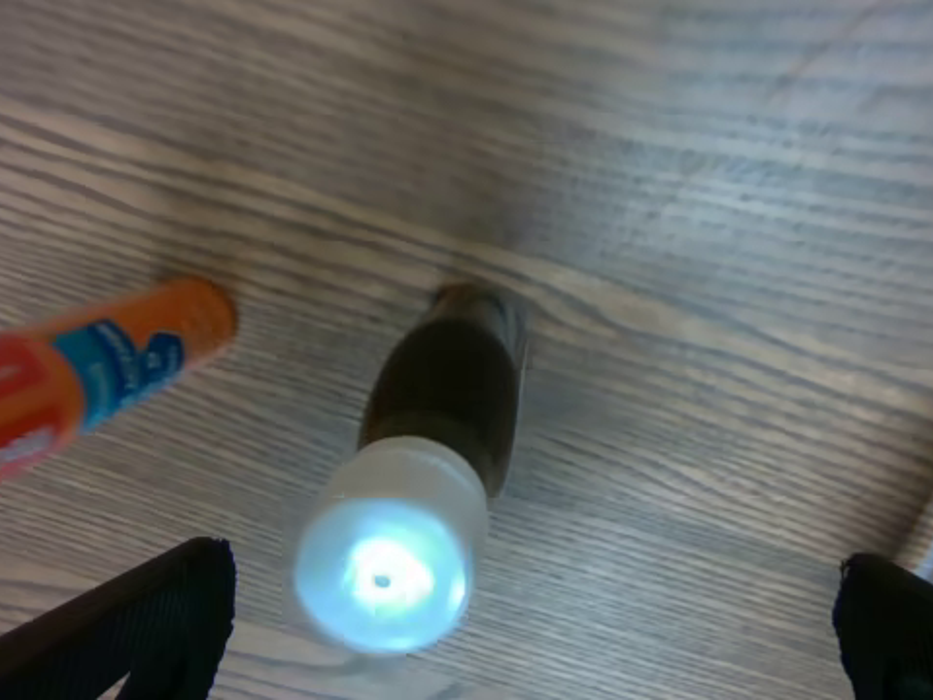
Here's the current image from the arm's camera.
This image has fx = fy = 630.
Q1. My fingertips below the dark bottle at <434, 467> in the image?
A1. yes

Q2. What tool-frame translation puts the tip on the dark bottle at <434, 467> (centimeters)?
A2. left 1.5 cm; up 1.1 cm; forward 1.3 cm

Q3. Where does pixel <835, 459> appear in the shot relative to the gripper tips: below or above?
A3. above

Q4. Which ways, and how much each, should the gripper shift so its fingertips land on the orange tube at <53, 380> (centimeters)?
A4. left 9.9 cm; up 1.0 cm; forward 4.3 cm

